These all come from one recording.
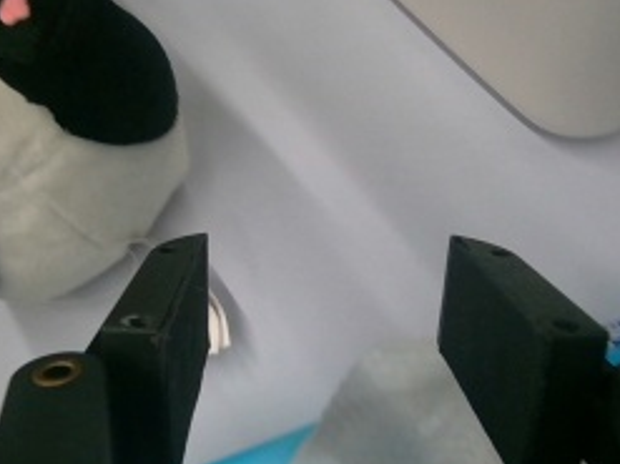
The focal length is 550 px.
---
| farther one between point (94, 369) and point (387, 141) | point (387, 141) |
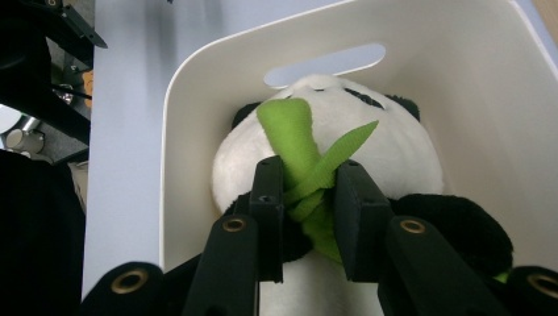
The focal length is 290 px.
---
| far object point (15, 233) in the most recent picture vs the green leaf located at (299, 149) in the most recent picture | point (15, 233) in the most recent picture |
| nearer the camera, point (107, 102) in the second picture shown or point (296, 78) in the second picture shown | point (296, 78) in the second picture shown |
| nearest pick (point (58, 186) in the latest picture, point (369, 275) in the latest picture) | point (369, 275) in the latest picture |
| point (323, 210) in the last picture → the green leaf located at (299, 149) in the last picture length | 24 mm |
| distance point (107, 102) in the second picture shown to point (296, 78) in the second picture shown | 247 mm |
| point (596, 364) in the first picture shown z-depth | 73 mm |
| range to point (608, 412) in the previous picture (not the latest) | 71 mm |
